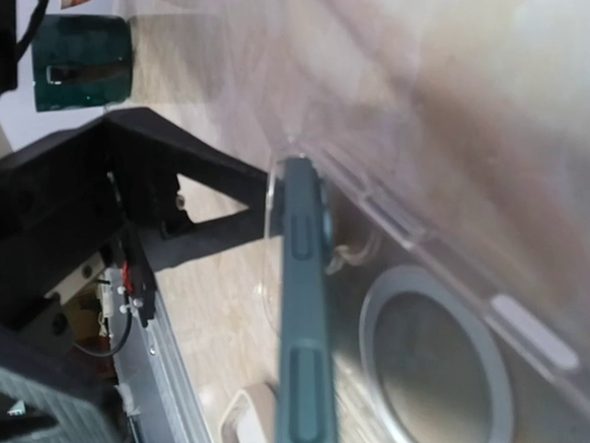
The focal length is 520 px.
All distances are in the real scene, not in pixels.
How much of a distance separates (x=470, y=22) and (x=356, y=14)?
43 millimetres

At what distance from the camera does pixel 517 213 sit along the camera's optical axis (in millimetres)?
94

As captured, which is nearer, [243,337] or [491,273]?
[491,273]

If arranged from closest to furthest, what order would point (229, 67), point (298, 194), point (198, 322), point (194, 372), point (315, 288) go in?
point (315, 288) → point (298, 194) → point (229, 67) → point (198, 322) → point (194, 372)

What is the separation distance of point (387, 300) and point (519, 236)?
48 mm

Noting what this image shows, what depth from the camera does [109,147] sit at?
0.193 m

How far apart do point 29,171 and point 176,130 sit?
0.055 metres

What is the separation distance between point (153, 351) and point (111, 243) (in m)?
0.291

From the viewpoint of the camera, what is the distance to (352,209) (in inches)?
5.66

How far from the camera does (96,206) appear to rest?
0.194m

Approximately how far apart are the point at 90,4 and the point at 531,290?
594mm

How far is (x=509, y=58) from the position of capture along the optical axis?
0.091 meters

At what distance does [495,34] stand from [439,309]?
62mm

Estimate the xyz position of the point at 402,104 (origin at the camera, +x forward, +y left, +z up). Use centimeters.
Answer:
(12.1, -2.6, 2.8)

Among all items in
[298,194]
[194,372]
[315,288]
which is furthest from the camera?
[194,372]

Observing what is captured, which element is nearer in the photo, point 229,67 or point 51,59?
point 229,67

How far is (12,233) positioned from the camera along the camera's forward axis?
0.161 m

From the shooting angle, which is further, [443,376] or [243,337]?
[243,337]

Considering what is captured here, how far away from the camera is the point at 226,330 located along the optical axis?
271 mm

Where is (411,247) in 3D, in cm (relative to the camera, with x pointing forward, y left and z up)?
(12.3, -2.8, -0.6)

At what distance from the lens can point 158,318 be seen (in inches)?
17.74

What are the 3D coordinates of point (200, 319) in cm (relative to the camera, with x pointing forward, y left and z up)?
(32.0, 6.0, -6.2)

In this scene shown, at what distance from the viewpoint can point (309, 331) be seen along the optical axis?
0.074m
